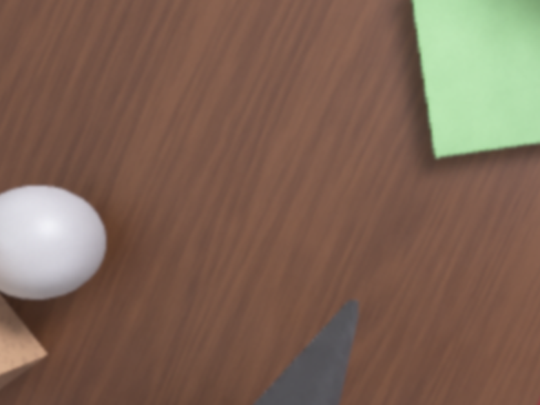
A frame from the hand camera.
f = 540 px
Which would the camera see as farther away: the surface at (75,2) or the ball at (37,241)? Answer: The surface at (75,2) is farther.
Which would the camera see as farther away: the tile at (508,57) or the surface at (258,168)? Answer: The surface at (258,168) is farther.
Measure the surface at (453,93) to the ball at (37,241), straight line. Answer: Close to 0.163 metres.
Based on this photo, what's the distance between the tile at (508,57) and the surface at (402,227)? Answer: 0.084 metres
Quick one: depth of the surface at (453,93)? Answer: 0.213 metres.
What is the distance between the surface at (106,387) and the surface at (526,99), measured point to point? Answer: Looks like 0.215 metres.
